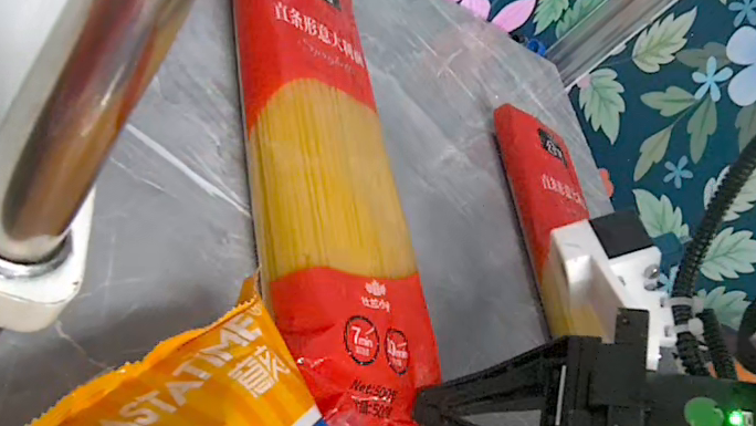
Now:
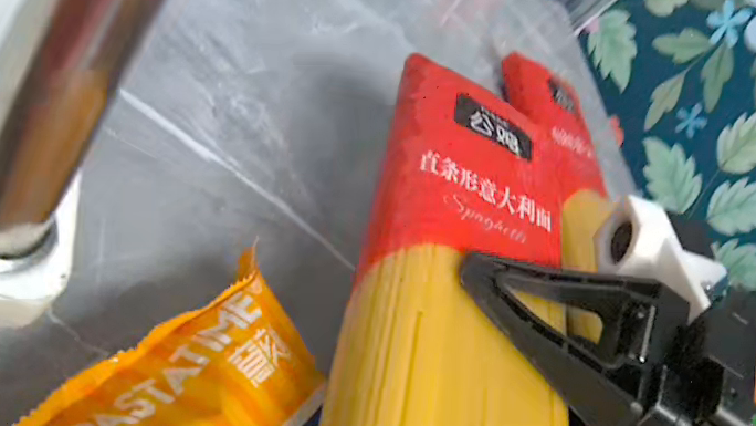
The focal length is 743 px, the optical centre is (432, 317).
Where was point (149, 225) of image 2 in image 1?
[156, 252]
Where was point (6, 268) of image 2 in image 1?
[24, 272]
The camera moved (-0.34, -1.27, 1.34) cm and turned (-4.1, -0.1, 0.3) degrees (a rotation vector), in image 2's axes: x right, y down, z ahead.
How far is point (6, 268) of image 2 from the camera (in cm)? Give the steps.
In image 1: (24, 272)
Lens distortion: small
With the camera's turn undone = (24, 272) rotated by (4.1, 0.1, -0.3) degrees = (23, 221)
Disparity in y = 221 − 268 = -47 px
Pixels from centre = 221 − 317 = -96 px
Depth = (focal length × move down − pixels from centre × move ahead) / disparity = (743 × (-1.27) − (-96) × 1.34) / (-47) = (-943.61 − (-128.64)) / (-47) = -814.97 / (-47) = 17.3 cm
